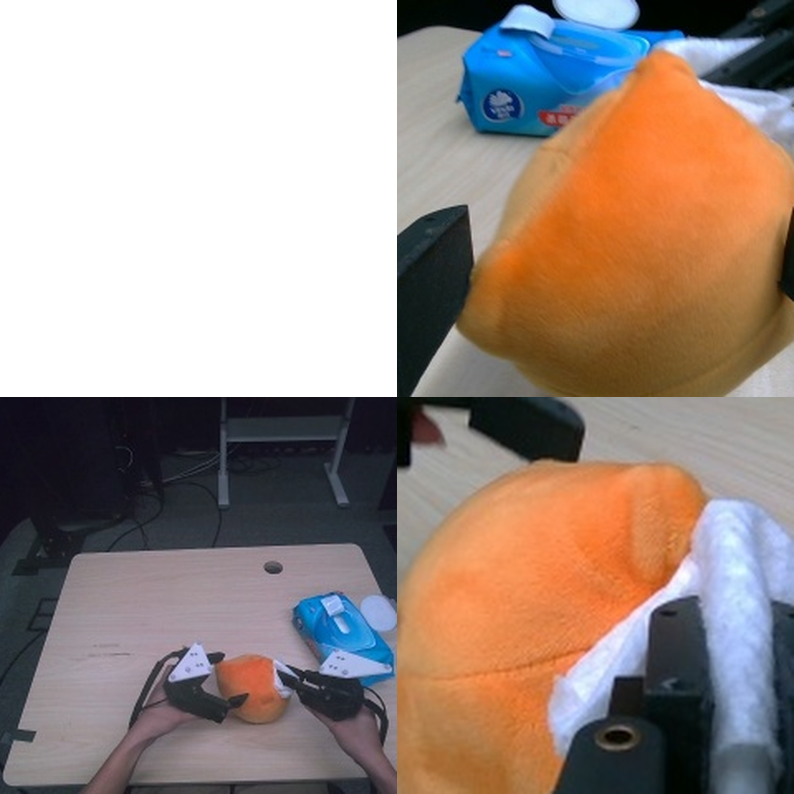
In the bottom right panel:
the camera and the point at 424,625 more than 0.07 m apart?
yes
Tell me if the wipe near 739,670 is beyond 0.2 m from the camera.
no
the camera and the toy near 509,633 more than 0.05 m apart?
yes
